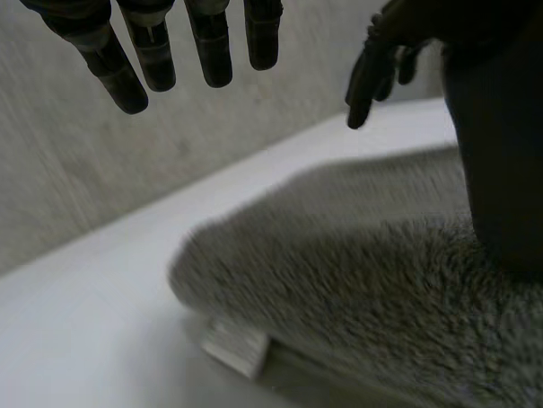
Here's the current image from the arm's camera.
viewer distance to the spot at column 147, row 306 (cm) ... 35.2
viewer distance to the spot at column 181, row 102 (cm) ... 66.3
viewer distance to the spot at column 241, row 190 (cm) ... 59.1
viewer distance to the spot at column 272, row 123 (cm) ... 79.0
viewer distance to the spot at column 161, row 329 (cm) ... 31.4
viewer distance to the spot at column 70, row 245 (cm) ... 55.8
